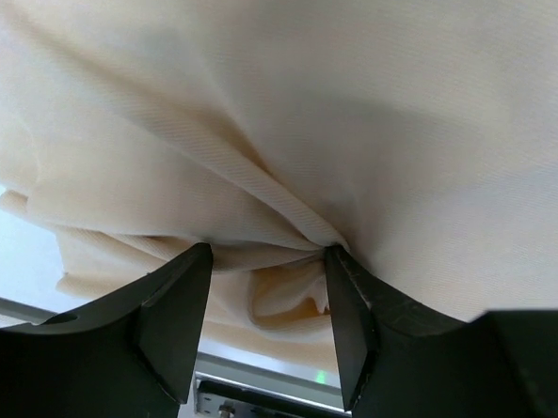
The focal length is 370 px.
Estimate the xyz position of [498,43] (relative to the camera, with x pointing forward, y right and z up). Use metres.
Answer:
(0.088, 0.053, 0.040)

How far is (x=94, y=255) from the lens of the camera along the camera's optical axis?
0.634 feet

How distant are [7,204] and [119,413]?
149mm

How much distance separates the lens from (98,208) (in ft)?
0.531

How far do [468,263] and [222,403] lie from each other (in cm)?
25.8

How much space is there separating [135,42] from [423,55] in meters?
0.082

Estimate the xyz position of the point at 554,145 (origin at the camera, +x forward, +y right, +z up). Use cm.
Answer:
(10.2, 7.7, 1.8)

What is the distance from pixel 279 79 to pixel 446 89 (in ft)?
0.149

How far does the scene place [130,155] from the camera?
14.5cm

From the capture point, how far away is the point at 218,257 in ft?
0.532

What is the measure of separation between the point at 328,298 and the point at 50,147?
5.03 inches

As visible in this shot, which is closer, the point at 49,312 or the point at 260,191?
the point at 260,191

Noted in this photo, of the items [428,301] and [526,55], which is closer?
[526,55]

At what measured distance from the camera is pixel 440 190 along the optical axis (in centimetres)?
12.1

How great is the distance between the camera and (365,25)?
3.58 inches

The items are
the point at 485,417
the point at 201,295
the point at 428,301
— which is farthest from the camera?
the point at 428,301

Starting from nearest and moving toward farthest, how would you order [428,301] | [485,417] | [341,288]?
[485,417]
[341,288]
[428,301]

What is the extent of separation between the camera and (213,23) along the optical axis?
9.9cm

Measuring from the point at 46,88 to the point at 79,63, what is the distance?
0.021 meters

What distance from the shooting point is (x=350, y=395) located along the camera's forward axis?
0.096m

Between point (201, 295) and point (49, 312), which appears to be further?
point (49, 312)

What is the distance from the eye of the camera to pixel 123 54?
11.4cm

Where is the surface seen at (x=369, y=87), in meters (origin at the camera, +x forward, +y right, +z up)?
(0.102, 0.025, 0.034)
